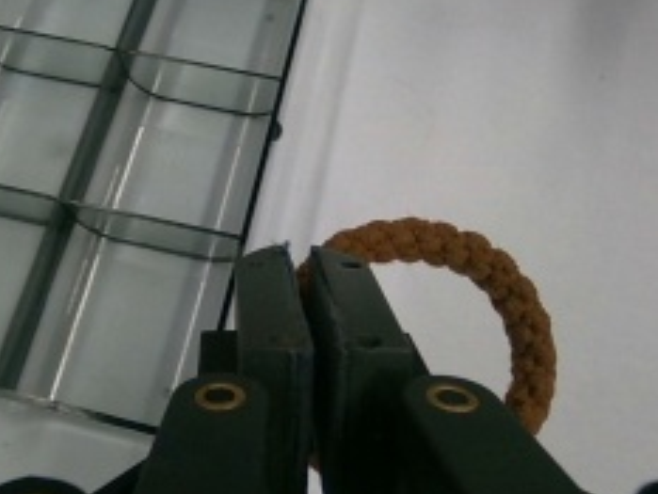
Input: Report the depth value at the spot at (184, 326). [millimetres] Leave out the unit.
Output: 198
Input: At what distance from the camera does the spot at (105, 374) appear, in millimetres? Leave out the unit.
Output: 189
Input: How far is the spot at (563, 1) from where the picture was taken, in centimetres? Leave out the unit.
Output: 26.7
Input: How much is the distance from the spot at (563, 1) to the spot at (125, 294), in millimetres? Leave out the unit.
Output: 211
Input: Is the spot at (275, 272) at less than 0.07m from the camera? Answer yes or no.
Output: No.
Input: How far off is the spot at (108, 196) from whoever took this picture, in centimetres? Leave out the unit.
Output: 21.0
